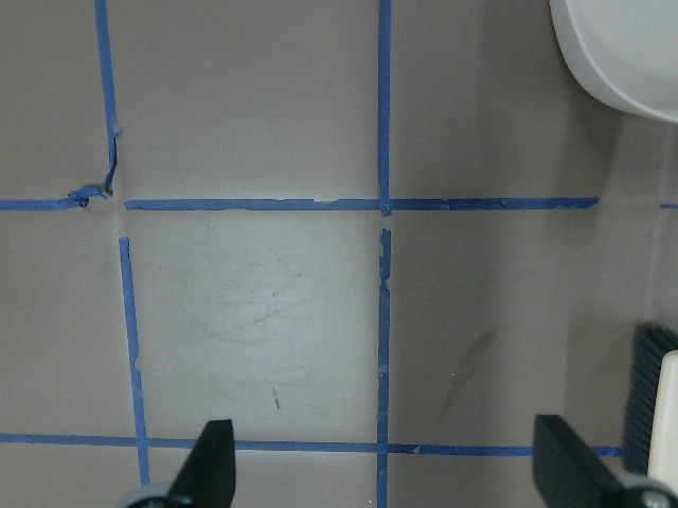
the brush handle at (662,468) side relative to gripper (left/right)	right
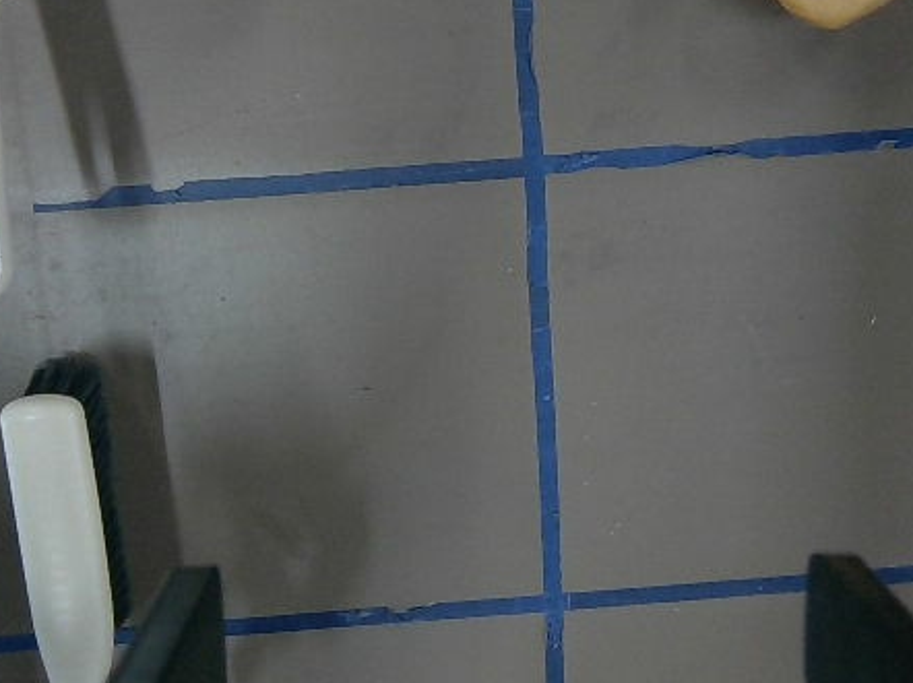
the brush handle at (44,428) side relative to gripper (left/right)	left
